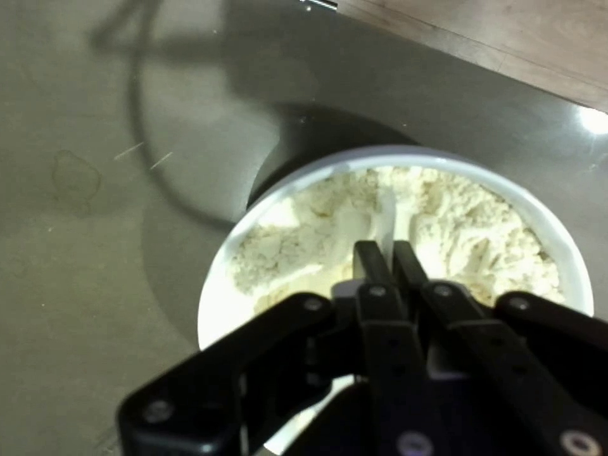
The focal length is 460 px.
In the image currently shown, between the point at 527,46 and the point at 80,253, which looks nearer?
the point at 80,253

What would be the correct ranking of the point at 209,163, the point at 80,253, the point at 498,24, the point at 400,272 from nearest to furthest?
the point at 400,272 < the point at 209,163 < the point at 80,253 < the point at 498,24

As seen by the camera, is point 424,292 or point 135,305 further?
point 135,305

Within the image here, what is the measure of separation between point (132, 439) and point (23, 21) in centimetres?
22.0

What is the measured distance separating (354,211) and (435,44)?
1.00 meters

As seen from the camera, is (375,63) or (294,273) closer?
(294,273)

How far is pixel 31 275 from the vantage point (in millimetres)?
270

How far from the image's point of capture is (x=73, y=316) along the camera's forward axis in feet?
0.92

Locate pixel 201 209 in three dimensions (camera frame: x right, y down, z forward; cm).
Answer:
(-5.5, -1.0, 25.1)

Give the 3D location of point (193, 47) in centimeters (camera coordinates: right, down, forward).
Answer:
(-5.3, -8.6, 22.1)

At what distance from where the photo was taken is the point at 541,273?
18.4 centimetres

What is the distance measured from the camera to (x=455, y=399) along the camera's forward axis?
0.09 meters

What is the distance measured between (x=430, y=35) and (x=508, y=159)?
921 mm

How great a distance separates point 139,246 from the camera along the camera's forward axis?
260 mm

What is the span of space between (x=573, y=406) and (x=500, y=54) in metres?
1.13

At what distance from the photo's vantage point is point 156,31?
219 millimetres

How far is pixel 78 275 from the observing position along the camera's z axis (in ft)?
0.88

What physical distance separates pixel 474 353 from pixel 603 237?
197mm

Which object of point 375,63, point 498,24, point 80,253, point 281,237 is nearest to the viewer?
point 281,237

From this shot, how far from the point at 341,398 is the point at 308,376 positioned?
32 mm

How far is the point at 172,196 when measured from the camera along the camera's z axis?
248 mm

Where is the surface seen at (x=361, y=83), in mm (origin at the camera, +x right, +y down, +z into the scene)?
(28, -69, 224)

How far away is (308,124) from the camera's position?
0.23 metres
